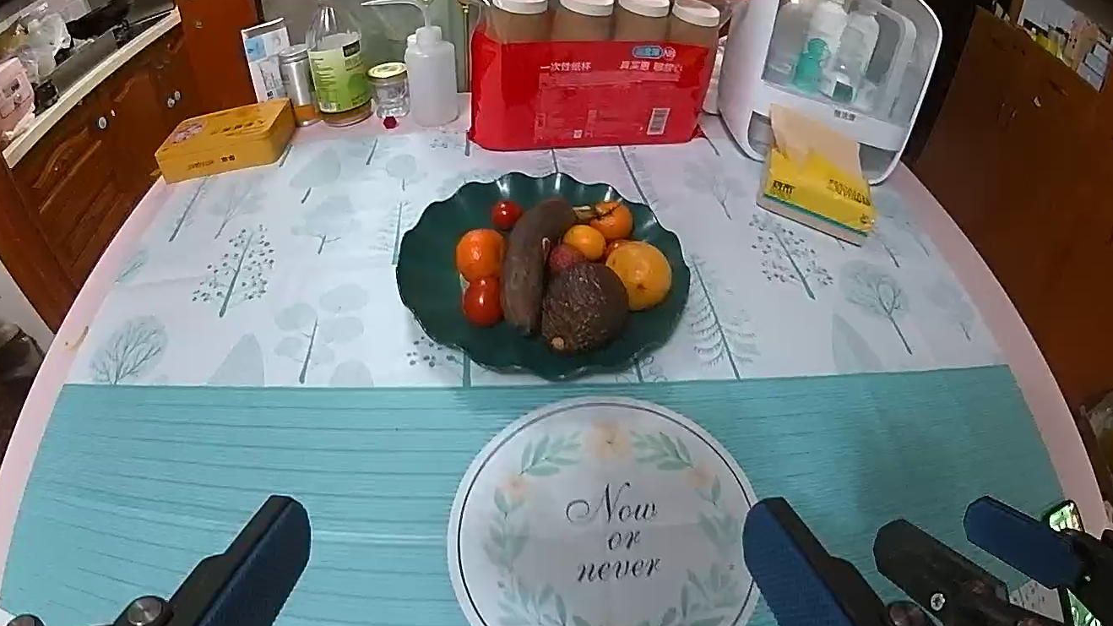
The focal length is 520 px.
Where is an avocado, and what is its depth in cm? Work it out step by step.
Position in the image: (583, 307)
Endpoints: (580, 352), (591, 262)
Apparent size = sqrt((591 - 580)**2 + (352 - 262)**2) = 91 px
Physical size ~ 6.5 cm
Depth = focal length * physical size / apparent size = 520 * 6.5 / 91 = 37.1 cm
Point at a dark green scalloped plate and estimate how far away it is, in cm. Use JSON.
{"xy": [431, 305], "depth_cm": 40.4}
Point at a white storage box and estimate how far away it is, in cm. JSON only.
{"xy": [833, 51], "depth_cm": 50.8}
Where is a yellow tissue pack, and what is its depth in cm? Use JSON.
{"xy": [820, 187], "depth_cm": 47.3}
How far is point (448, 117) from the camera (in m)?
0.618
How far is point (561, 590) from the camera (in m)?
0.287
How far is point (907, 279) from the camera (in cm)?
46.8
